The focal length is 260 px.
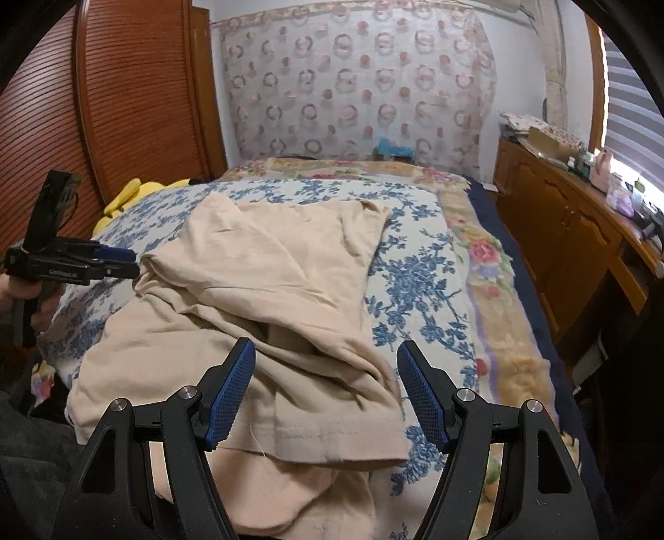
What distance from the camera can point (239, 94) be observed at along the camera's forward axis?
1777 millimetres

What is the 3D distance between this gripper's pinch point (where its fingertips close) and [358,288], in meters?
0.084

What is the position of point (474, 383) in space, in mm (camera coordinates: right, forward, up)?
(108, 150, -78)

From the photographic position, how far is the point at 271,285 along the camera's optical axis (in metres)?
0.188

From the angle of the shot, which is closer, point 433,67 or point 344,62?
point 433,67

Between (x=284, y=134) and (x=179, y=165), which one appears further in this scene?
(x=284, y=134)

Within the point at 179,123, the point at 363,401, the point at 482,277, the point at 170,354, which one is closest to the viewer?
the point at 363,401

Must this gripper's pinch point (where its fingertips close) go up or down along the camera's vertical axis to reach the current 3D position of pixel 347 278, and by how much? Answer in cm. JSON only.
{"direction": "up", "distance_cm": 3.4}

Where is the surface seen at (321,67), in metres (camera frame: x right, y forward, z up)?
(-0.021, 1.543, 1.648)

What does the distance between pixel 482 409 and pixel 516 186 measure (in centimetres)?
195.7

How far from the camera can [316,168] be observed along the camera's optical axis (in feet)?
4.455

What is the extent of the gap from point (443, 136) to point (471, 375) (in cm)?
208.5

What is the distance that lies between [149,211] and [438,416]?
0.589m

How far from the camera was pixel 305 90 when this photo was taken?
1.696 metres

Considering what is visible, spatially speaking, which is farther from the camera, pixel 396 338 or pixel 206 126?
pixel 206 126

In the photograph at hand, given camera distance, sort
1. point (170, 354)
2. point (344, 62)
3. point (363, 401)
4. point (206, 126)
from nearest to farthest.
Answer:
point (363, 401) → point (170, 354) → point (206, 126) → point (344, 62)

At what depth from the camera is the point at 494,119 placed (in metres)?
1.437

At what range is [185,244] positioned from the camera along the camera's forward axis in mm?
262

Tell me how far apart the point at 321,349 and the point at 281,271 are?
0.297 feet

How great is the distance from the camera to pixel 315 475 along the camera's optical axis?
0.334 feet

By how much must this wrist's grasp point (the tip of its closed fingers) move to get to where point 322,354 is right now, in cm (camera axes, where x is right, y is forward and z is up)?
(-0.2, 0.6, -0.6)

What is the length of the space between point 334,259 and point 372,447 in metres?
0.171

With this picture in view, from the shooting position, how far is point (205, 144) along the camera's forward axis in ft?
4.152

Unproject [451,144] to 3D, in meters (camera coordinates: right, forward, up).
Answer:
(1.018, 1.673, 1.045)

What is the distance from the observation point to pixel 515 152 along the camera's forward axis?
1310 millimetres

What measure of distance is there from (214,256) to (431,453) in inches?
9.51

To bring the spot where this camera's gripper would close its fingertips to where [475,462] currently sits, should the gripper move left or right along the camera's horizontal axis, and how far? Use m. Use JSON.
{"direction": "right", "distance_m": 0.037}
